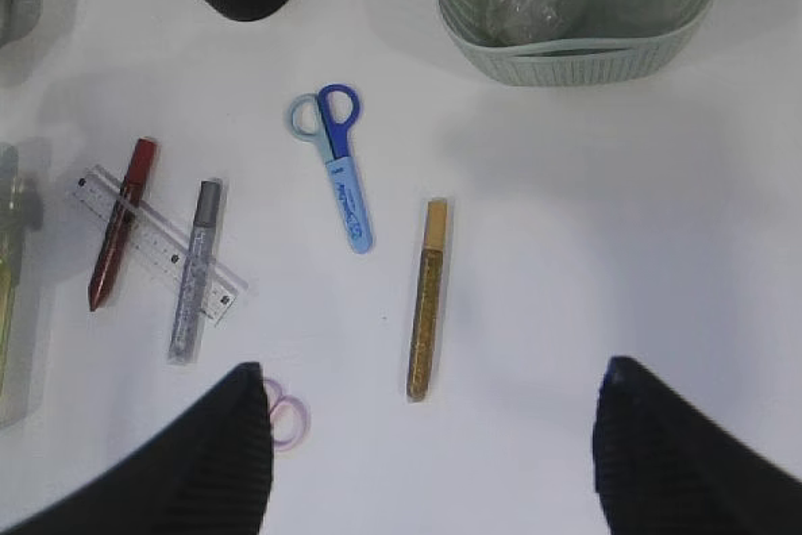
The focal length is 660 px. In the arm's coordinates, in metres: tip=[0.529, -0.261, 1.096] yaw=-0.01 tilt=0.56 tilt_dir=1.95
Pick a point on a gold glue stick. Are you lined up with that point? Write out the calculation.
Gold glue stick: at (436, 211)
Going straight down, the gripper lands at: (534, 320)
Gap right in the picture: about -0.063 m
Gap up in the picture: about 0.072 m
Picture right, in the arm's axes = (cos(yaw), sin(yaw)) = (cos(-0.01), sin(-0.01)) = (1.000, -0.010)
Picture up, in the arm's axes = (-sin(yaw), cos(yaw)) = (0.010, 1.000)
Move = gap right * picture right + gap up * picture up = -0.063 * (1.000, -0.010) + 0.072 * (0.010, 1.000) = (-0.062, 0.073) m
Goal = tip + move = (0.529, -0.261) + (-0.062, 0.073) = (0.467, -0.188) m
Length of the move = sqrt((-0.062)^2 + 0.073^2) = 0.096 m
Lined up (within 0.02 m)? 0.096 >= 0.02, so no
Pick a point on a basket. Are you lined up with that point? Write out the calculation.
Basket: at (610, 47)
Going straight down, the gripper lands at: (534, 320)
Gap right in the picture: about 0.049 m
Gap up in the picture: about 0.145 m
Picture right, in the arm's axes = (cos(yaw), sin(yaw)) = (cos(-0.01), sin(-0.01)) = (1.000, -0.010)
Picture up, in the arm's axes = (-sin(yaw), cos(yaw)) = (0.010, 1.000)
Move = gap right * picture right + gap up * picture up = 0.049 * (1.000, -0.010) + 0.145 * (0.010, 1.000) = (0.050, 0.145) m
Goal = tip + move = (0.529, -0.261) + (0.050, 0.145) = (0.579, -0.116) m
Length of the move = sqrt(0.050^2 + 0.145^2) = 0.153 m
Lined up (within 0.02 m)? 0.153 >= 0.02, so no
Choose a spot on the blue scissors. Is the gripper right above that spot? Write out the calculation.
Blue scissors: at (328, 135)
Going straight down, the gripper lands at: (534, 320)
Gap right in the picture: about -0.142 m
Gap up in the picture: about 0.131 m
Picture right, in the arm's axes = (cos(yaw), sin(yaw)) = (cos(-0.01), sin(-0.01)) = (1.000, -0.010)
Picture up, in the arm's axes = (-sin(yaw), cos(yaw)) = (0.010, 1.000)
Move = gap right * picture right + gap up * picture up = -0.142 * (1.000, -0.010) + 0.131 * (0.010, 1.000) = (-0.141, 0.132) m
Goal = tip + move = (0.529, -0.261) + (-0.141, 0.132) = (0.388, -0.129) m
Length of the move = sqrt((-0.141)^2 + 0.132^2) = 0.193 m
Lined up (within 0.02 m)? 0.193 >= 0.02, so no
